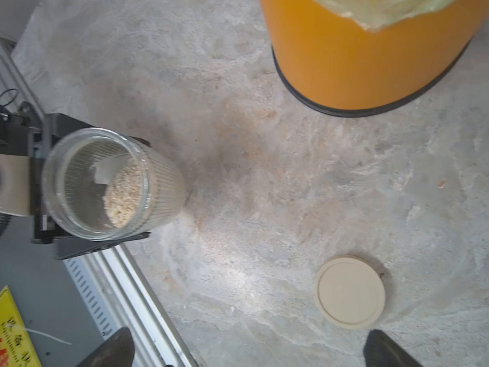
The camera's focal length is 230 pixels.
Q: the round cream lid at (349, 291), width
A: Maybe 8cm.
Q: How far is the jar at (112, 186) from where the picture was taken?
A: 21cm, roughly.
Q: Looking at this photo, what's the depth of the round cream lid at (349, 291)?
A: I'd say 29cm.
